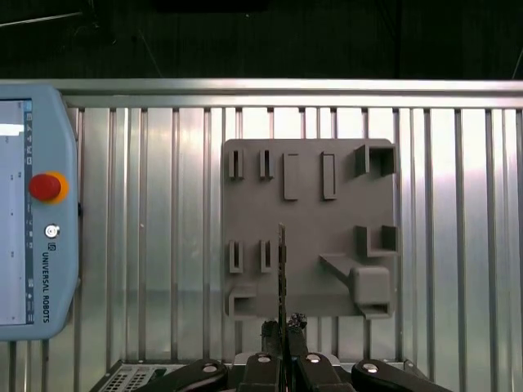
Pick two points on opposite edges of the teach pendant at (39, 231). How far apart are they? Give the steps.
Physical span ≈ 29.1 cm
Opposite edges: (39, 85), (39, 339)
Apparent span = 339 - 85 = 254 px
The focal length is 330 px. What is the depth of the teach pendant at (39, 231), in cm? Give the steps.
Distance = focal length · physical span / apparent span = 330 · 29.1 / 254 = 37.8 cm
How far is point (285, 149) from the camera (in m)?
0.395
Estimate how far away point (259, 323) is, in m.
0.396
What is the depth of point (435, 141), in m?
0.406
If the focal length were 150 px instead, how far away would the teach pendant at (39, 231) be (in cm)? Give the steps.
Distance = focal length · physical span / apparent span = 150 · 29.1 / 254 = 17.2 cm
